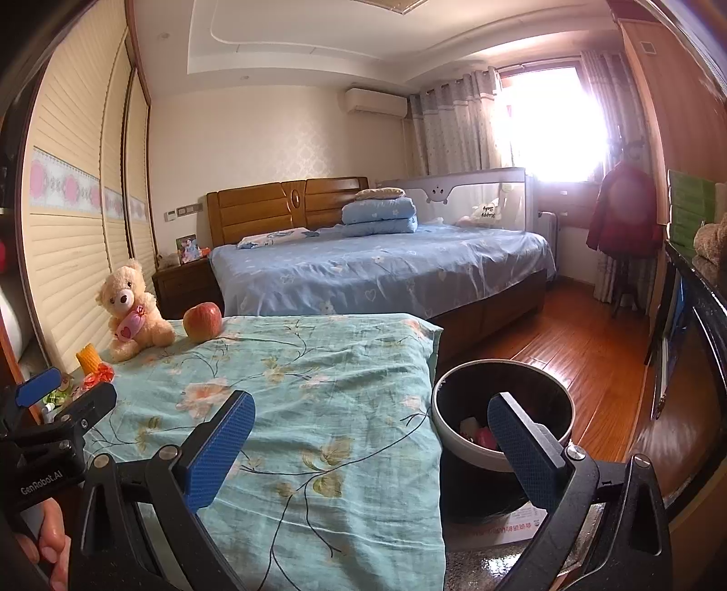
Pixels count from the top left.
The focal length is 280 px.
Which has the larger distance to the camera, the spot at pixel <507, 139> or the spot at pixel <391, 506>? Looks like the spot at pixel <507, 139>.
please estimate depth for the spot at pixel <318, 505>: Estimated at 18.8 cm.
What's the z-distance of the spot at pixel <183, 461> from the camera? Close to 6.1 cm.
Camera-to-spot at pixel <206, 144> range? 198.5 cm.
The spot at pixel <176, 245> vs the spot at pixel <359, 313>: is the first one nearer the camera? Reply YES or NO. NO.
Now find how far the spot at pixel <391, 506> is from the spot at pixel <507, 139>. The distance is about 300.1 cm.
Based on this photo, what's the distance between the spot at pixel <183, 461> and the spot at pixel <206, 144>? The distance is about 294.6 cm.
